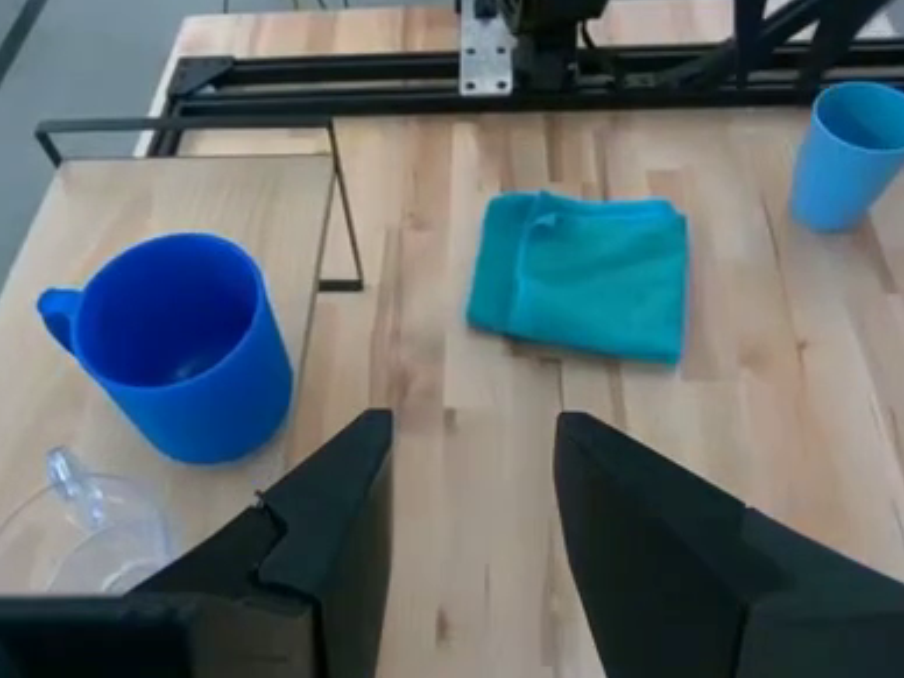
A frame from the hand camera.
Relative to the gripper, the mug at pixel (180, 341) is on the left.
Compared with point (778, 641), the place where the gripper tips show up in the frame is higher.
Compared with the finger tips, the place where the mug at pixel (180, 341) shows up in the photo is higher.
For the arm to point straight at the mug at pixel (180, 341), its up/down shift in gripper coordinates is 3.7 in down.
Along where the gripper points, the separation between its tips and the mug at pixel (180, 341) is 10.5 in.
